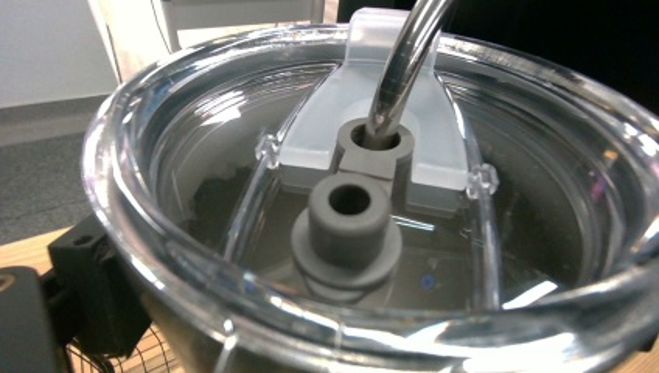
the spot at (143, 19) observed depth: 6.3 ft
nearest pick (the spot at (76, 103), the spot at (47, 224)): The spot at (47, 224)
the spot at (221, 24) to the spot at (89, 72) dist: 2.0 ft
the spot at (14, 174)/the spot at (221, 24) closer to camera: The spot at (14, 174)
lens-to-spot at (22, 137) distance: 4.1 ft
distance camera to the spot at (89, 72): 4.4 ft
spatial distance the spot at (14, 174) to the spot at (143, 19): 4.0 ft
